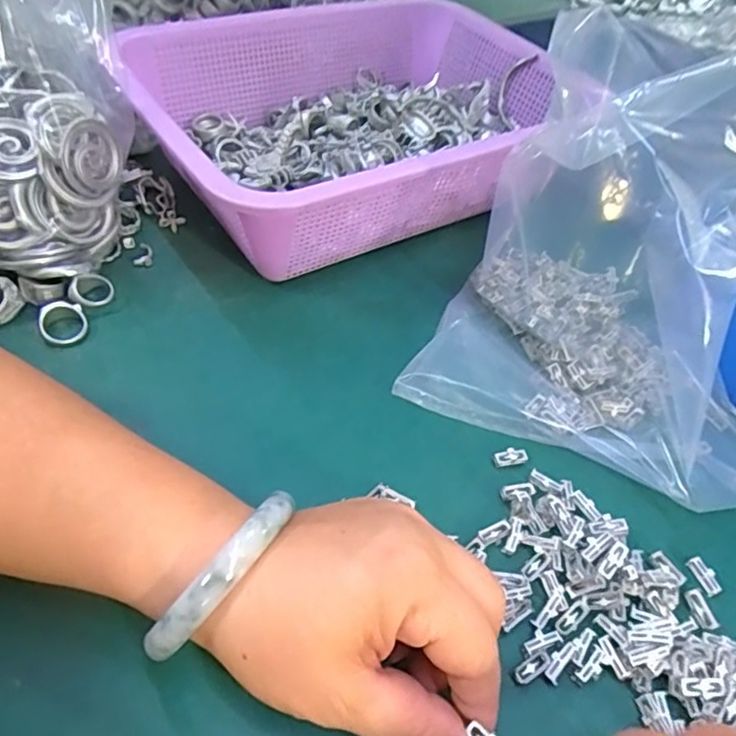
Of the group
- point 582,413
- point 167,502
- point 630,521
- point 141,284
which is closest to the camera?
point 167,502

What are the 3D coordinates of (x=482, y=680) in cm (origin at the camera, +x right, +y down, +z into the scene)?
(3.7, 10.1, 19.3)

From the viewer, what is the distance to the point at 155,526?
7.80 inches

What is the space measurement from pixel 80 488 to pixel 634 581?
222 mm

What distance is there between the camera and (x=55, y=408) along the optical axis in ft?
0.73

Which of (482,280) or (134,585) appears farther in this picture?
(482,280)

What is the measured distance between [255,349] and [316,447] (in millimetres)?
72

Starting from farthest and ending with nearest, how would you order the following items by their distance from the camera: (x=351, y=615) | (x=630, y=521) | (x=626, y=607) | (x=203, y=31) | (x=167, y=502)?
(x=203, y=31)
(x=630, y=521)
(x=626, y=607)
(x=167, y=502)
(x=351, y=615)

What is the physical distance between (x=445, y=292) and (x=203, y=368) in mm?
159

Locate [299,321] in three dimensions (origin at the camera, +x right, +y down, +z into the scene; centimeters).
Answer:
(-4.0, -2.7, 34.7)

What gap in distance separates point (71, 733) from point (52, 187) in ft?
0.83

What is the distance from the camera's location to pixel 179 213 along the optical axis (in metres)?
0.40

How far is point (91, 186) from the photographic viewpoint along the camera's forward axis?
32.3 centimetres

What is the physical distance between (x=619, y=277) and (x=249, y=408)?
0.25 meters

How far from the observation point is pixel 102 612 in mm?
225

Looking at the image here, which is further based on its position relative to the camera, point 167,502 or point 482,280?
point 482,280

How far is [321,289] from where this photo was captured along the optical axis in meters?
0.37

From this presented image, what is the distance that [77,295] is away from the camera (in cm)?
33.0

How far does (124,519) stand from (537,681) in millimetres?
167

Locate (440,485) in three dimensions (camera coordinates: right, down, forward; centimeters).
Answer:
(3.5, 5.6, 28.6)

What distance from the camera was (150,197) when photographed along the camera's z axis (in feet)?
1.34

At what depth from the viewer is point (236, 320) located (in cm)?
34.3
